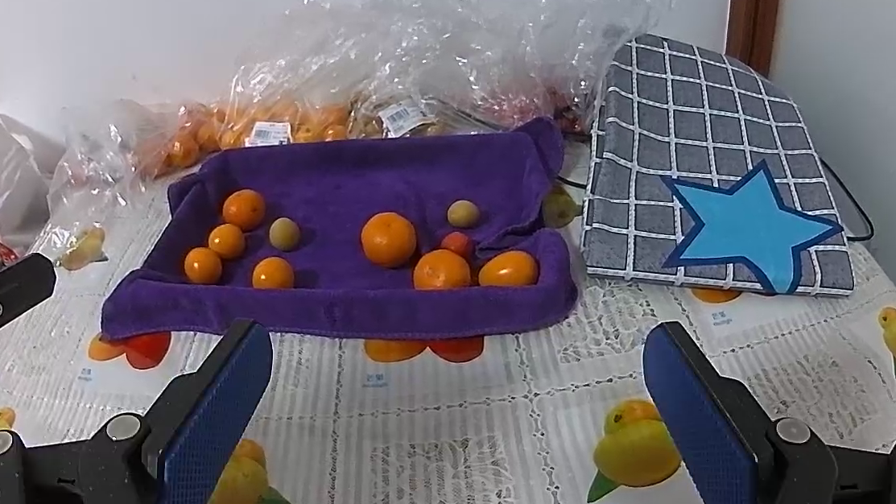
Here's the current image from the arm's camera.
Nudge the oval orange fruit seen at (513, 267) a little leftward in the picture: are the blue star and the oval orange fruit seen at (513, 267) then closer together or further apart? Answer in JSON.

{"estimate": "further apart"}

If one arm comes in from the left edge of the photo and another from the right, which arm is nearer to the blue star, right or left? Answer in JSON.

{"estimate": "right"}

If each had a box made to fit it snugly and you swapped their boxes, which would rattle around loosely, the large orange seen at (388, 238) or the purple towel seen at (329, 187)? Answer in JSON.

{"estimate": "the large orange"}

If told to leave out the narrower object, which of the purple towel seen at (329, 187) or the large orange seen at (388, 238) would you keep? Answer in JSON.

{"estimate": "the purple towel"}

